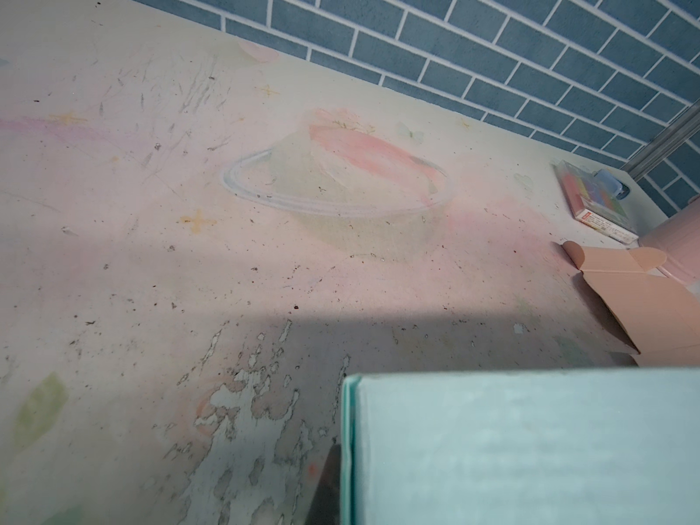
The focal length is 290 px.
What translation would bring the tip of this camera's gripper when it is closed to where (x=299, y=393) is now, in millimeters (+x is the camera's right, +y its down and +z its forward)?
(-31, 17, 87)

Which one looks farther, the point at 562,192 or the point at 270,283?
the point at 562,192

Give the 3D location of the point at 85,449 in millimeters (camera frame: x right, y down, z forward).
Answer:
(-124, 82, 133)

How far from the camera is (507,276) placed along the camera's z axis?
311 millimetres

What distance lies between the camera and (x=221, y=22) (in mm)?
458

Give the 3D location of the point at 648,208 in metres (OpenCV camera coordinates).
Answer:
(0.594, -0.098, 0.591)

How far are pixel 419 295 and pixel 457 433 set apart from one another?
20.2cm

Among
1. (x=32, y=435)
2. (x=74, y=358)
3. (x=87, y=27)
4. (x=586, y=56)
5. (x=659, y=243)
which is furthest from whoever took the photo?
(x=586, y=56)

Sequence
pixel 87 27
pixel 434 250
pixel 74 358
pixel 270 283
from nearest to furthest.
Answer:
pixel 74 358 < pixel 270 283 < pixel 434 250 < pixel 87 27

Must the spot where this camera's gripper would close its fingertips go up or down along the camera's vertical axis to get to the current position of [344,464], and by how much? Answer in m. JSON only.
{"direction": "up", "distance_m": 0.020}

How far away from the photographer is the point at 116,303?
0.176 metres

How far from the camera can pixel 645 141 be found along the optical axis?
679 millimetres

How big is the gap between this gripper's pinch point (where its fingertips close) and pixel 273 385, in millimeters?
97

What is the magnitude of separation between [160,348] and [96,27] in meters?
0.369

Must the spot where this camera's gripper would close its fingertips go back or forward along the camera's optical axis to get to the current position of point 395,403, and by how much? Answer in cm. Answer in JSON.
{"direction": "back", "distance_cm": 2.7}

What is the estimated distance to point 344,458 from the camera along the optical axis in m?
0.058

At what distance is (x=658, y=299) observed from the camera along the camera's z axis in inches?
15.11

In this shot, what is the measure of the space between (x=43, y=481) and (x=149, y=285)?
10.0 cm

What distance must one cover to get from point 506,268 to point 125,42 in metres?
0.474

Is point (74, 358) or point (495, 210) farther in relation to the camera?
point (495, 210)

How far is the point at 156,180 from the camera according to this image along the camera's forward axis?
9.49 inches

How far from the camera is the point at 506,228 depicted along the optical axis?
36.9 cm

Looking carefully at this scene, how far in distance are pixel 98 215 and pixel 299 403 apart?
7.24 inches

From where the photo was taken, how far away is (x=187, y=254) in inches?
8.25

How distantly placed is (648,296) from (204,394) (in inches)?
20.57

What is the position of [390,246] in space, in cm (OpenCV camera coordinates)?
(3.8, -1.3, 28.1)

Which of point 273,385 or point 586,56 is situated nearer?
point 273,385
